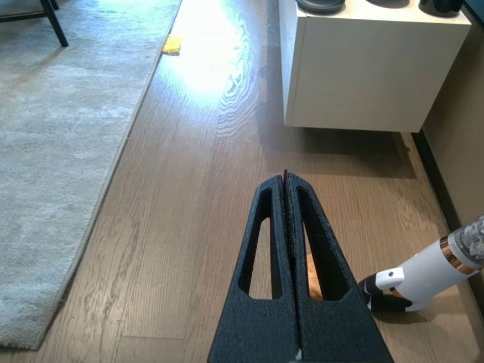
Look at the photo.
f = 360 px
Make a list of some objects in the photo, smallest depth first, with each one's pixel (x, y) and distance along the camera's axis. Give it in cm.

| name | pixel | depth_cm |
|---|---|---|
| white cabinet | [366, 65] | 83.5 |
| yellow object | [172, 45] | 143.4 |

